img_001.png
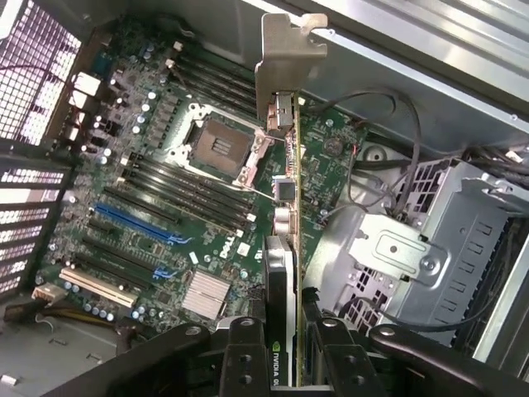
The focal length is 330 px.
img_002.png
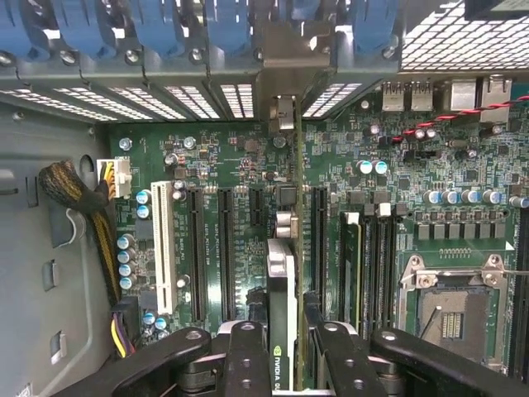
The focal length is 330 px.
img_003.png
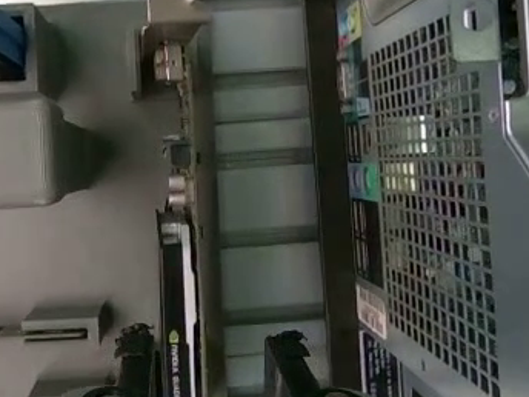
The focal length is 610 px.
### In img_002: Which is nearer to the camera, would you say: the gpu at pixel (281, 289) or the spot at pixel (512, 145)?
The gpu at pixel (281, 289)

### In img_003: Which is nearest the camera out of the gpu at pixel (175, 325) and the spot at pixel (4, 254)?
The gpu at pixel (175, 325)

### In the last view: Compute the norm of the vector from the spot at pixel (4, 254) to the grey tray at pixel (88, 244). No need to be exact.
42 millimetres

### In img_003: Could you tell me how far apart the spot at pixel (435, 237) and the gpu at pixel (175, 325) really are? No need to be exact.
96 millimetres

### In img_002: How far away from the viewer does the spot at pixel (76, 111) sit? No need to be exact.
160 millimetres

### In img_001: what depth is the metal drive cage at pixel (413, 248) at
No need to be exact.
290 millimetres

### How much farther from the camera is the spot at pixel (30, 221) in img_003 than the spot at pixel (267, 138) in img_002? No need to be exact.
74 millimetres

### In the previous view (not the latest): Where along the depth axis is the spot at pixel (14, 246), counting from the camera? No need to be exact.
138 millimetres

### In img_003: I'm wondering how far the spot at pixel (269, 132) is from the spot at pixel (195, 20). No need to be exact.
135 millimetres

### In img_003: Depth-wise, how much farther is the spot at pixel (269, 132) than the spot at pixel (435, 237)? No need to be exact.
98 millimetres

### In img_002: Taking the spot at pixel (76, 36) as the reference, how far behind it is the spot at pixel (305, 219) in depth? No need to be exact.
128 millimetres

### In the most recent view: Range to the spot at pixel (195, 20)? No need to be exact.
176 millimetres

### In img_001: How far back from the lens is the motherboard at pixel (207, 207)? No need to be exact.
362 millimetres

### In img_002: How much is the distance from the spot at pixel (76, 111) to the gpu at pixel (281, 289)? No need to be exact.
131 millimetres

